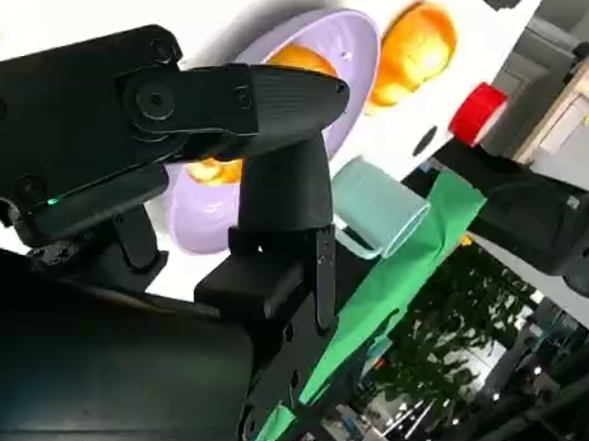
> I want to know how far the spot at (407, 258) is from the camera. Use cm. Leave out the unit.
112.7
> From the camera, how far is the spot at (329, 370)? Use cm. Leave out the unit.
101.7
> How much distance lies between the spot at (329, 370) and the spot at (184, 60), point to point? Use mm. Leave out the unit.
870
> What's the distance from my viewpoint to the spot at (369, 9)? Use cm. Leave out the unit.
36.2
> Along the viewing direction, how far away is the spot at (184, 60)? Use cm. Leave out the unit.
24.5
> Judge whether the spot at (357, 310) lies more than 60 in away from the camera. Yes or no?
no
